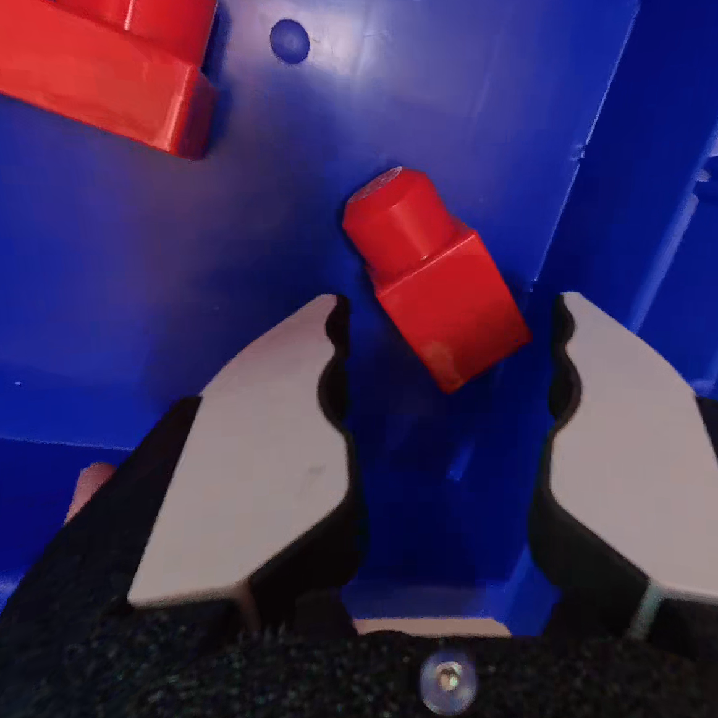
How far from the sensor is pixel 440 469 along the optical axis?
7.74 inches

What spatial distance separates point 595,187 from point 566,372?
0.262 feet

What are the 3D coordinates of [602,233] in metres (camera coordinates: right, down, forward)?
(0.072, -0.037, 0.133)

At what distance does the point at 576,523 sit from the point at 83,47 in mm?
120

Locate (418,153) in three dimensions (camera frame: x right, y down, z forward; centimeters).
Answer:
(1.9, -6.1, 14.5)

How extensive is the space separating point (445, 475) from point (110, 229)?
0.139 m

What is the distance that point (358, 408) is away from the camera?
0.593 ft

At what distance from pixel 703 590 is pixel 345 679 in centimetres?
4.3

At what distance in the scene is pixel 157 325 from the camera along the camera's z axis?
162 mm

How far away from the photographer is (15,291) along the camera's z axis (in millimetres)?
154

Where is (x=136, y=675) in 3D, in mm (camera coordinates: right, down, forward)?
(-22, 33, 59)

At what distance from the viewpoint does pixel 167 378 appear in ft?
0.557

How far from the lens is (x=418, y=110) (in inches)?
5.50

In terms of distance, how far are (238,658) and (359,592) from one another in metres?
0.106

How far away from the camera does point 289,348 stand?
0.351 ft

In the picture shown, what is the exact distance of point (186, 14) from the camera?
0.109m

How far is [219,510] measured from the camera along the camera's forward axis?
7.6 centimetres
